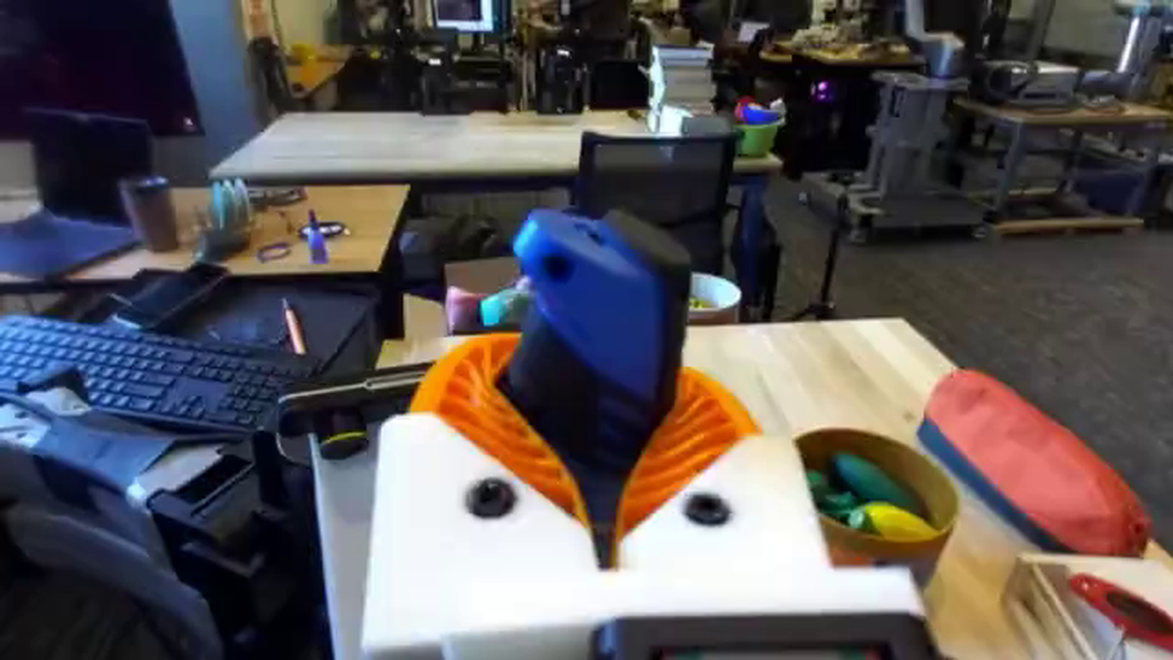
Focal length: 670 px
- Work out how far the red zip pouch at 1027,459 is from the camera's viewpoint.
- Its depth is about 62.9 centimetres.
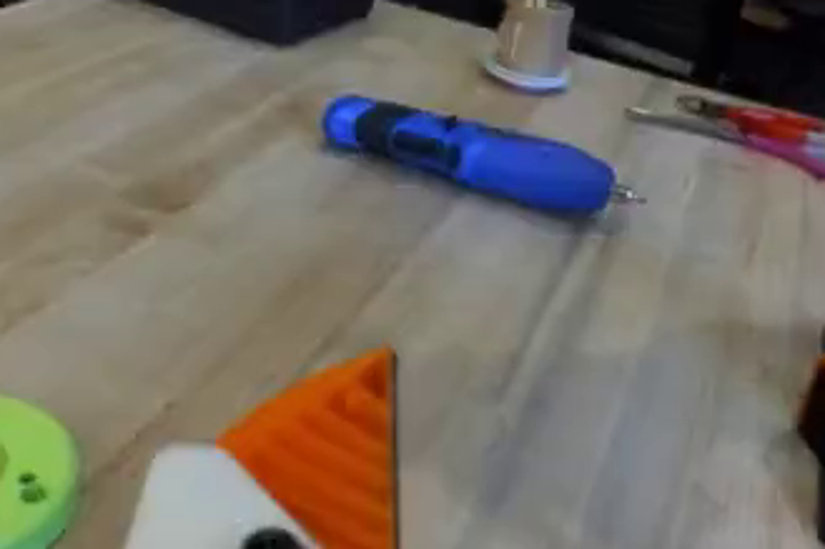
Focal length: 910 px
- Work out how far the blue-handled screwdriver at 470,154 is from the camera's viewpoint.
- Its depth is about 61.2 centimetres.
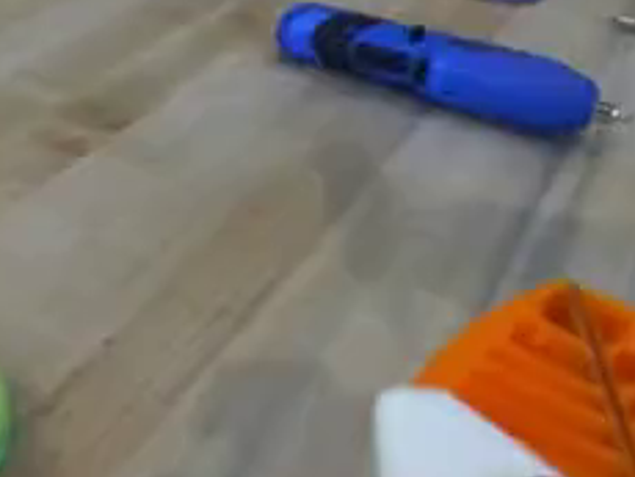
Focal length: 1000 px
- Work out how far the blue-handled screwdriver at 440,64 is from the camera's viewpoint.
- Its depth is about 61.2 centimetres.
